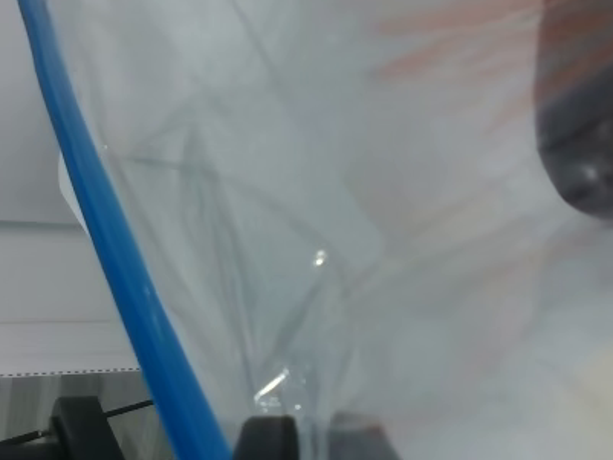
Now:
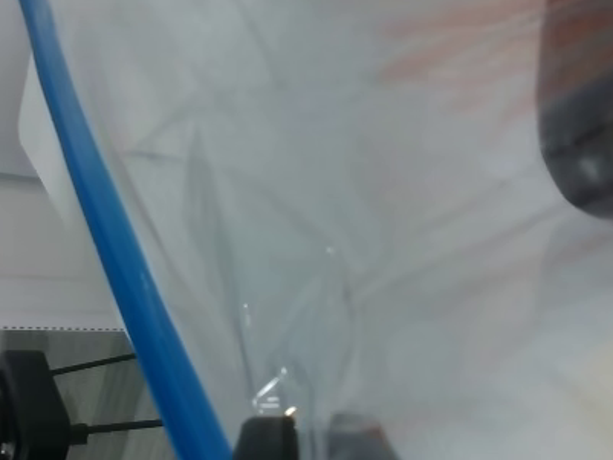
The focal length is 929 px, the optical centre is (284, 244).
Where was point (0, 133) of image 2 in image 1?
[42, 183]
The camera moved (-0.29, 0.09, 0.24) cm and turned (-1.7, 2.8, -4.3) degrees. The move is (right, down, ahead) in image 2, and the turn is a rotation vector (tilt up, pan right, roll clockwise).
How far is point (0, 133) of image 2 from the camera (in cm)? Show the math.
Same point in image 1: (42, 183)
Lens distortion: small
With the camera's turn undone = (42, 183) rotated by (1.7, -2.8, 4.3) degrees = (-1, 134)
Disparity in x = -1 - 0 = -1 px, too small to triangulate
Depth by eye ~ 96.0 cm
